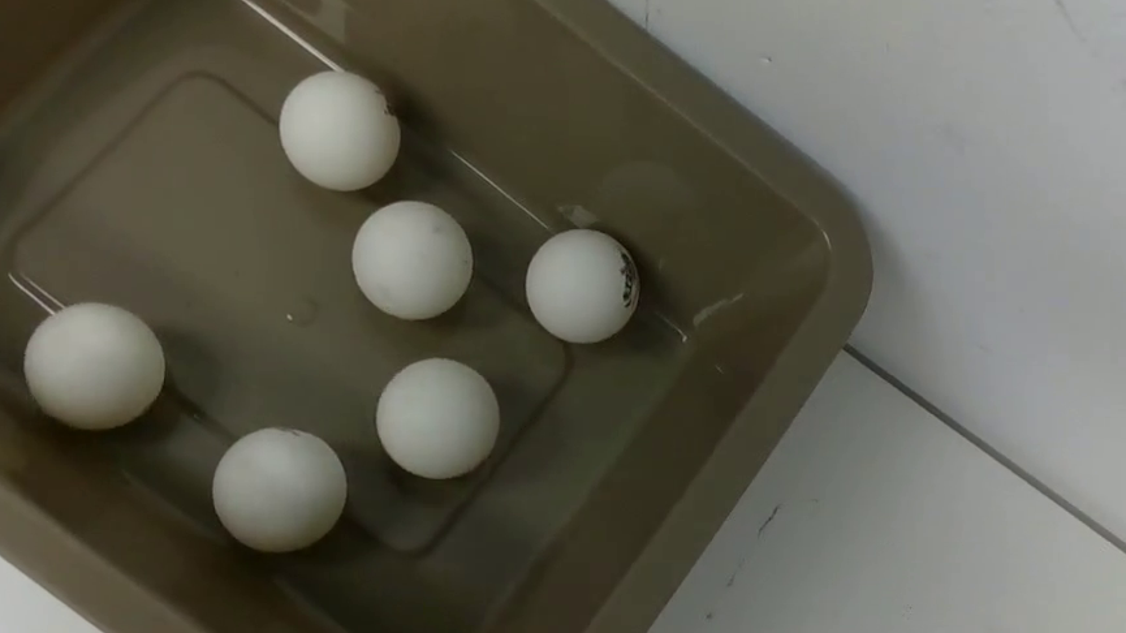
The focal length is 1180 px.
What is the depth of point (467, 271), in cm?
41.9
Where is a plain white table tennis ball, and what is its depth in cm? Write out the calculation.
Position in the image: (95, 365)
Edges: (94, 302), (94, 429)
Apparent span = 429 - 302 = 127 px
Actual span ≈ 4.1 cm
Distance = focal length * actual span / apparent span = 1180 * 4.1 / 127 = 38.1 cm
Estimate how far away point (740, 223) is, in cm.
39.2
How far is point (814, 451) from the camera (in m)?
0.449
